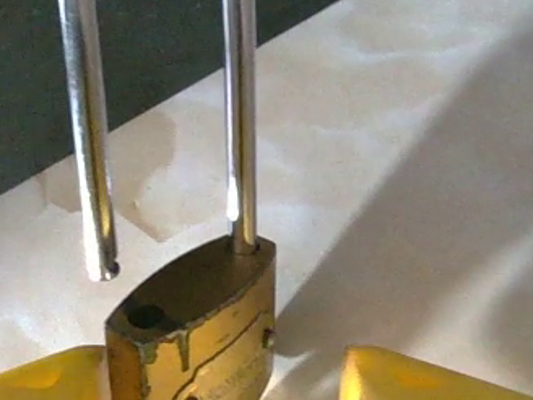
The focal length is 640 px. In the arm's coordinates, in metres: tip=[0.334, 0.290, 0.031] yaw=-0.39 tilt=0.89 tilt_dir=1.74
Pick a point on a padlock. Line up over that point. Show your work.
Padlock: pixel (192, 334)
Spot straight below the gripper: (227, 378)
Error right in the picture ≈ 0.003 m
Error up in the picture ≈ 0.007 m
Picture right, in the arm's axes = (cos(yaw), sin(yaw)) = (cos(-0.39), sin(-0.39)) = (0.925, -0.380)
Picture up, in the arm's axes = (-sin(yaw), cos(yaw)) = (0.380, 0.925)
Move = error right · picture right + error up · picture up = 0.003 · (0.925, -0.380) + 0.007 · (0.380, 0.925) = (0.005, 0.005) m
Goal = tip + move = (0.334, 0.290) + (0.005, 0.005) = (0.339, 0.295) m
Length of the move = √(0.005² + 0.005²) = 0.007 m
Lined up already (within 0.02 m)? 0.007 < 0.02, so yes
